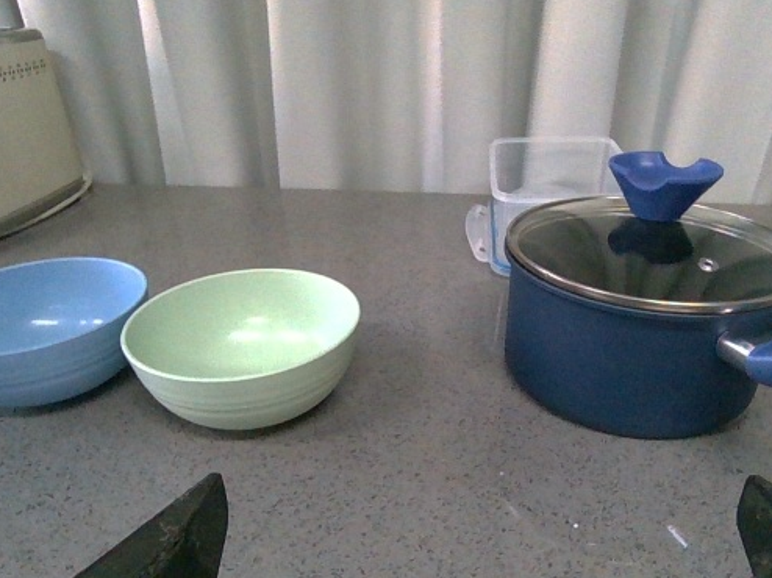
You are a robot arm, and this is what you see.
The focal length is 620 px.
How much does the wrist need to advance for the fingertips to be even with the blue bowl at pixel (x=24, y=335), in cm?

About 30.1 centimetres along the axis.

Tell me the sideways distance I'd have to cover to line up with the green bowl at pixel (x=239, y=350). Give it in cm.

Approximately 13.1 centimetres to the left.

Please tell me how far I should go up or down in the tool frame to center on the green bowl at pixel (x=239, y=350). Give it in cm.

Go 14.1 centimetres down.

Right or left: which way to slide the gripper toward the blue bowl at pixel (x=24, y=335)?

That's left.

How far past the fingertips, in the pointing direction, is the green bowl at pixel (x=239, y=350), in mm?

About 289 millimetres.

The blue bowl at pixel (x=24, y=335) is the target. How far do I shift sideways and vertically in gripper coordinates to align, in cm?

Go 28.4 centimetres to the left and 13.6 centimetres down.

